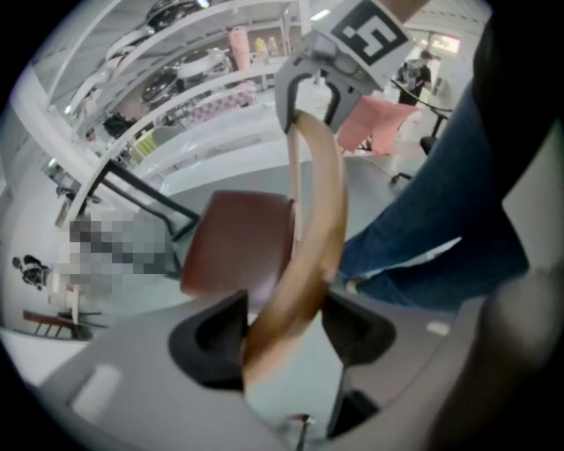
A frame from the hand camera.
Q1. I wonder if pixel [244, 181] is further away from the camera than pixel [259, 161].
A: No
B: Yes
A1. A

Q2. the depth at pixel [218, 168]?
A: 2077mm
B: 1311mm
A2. B

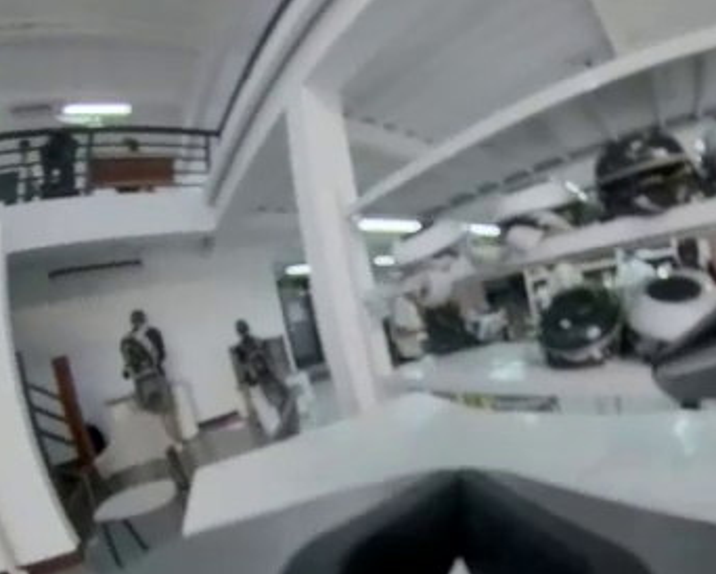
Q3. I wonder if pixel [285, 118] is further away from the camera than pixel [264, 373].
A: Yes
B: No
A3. B

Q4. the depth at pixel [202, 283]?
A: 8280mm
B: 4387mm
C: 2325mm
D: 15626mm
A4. B

